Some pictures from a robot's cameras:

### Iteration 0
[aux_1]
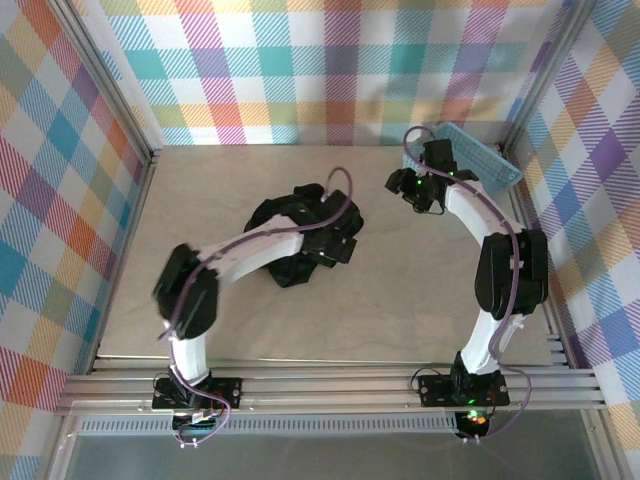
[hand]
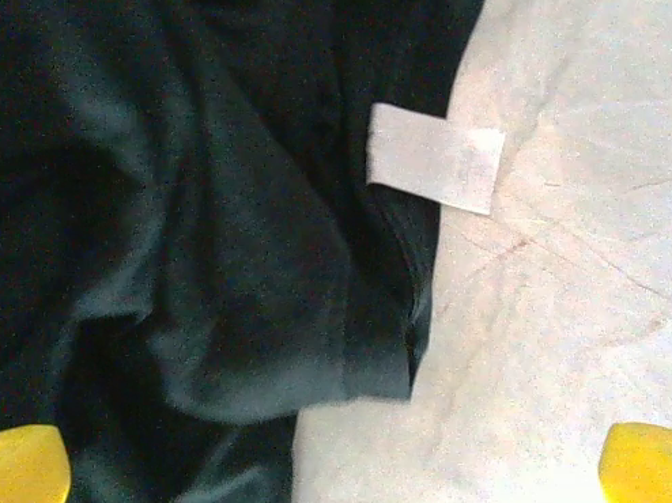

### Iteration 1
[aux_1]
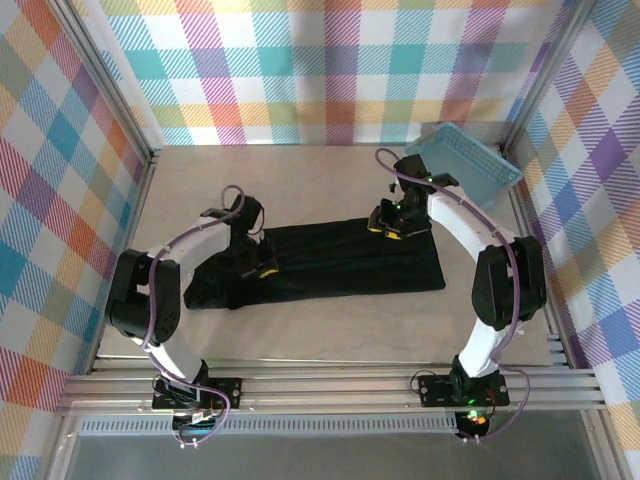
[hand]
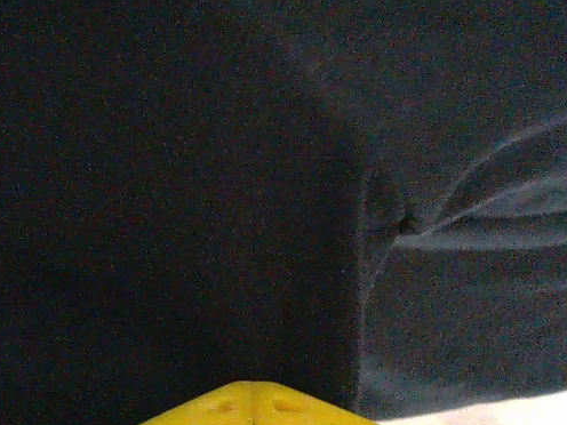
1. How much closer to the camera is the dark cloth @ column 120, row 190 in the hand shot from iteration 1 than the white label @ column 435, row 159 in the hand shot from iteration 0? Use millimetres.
91 mm
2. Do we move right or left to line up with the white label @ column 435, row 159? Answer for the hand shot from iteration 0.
right

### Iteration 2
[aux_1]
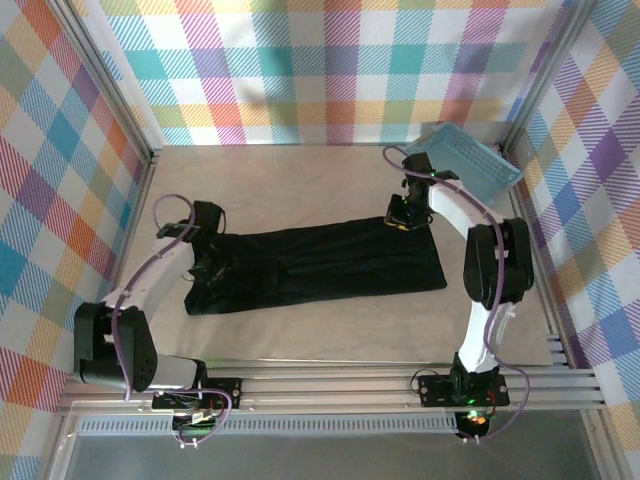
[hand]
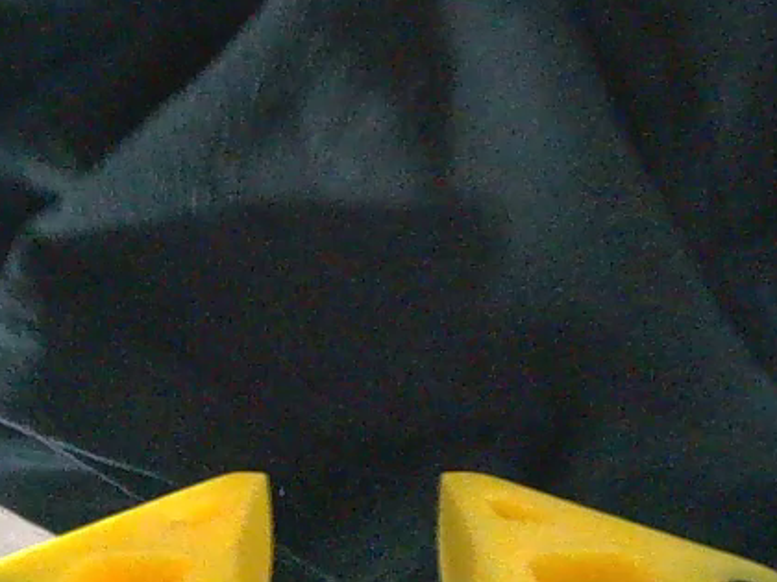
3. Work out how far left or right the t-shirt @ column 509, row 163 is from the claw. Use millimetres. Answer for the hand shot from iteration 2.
right 32 mm
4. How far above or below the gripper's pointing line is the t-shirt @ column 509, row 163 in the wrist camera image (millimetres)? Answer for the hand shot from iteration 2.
up 22 mm
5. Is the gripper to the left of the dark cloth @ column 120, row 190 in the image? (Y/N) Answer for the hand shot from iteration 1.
N
